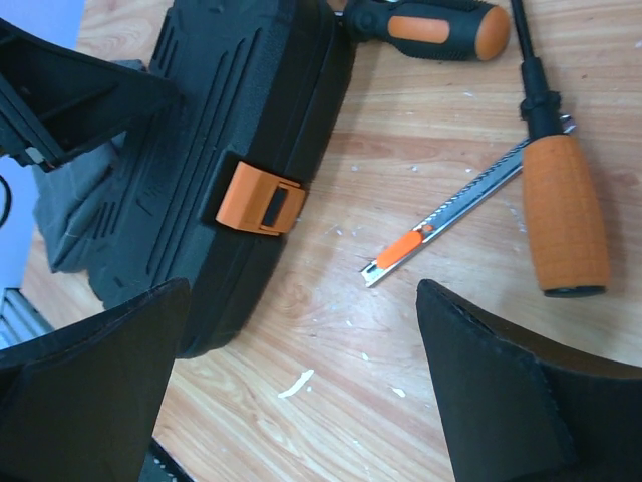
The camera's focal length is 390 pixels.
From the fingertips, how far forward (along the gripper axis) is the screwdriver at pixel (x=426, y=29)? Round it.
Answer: Roughly 12 cm.
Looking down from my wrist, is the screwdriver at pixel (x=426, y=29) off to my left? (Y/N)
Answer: N.
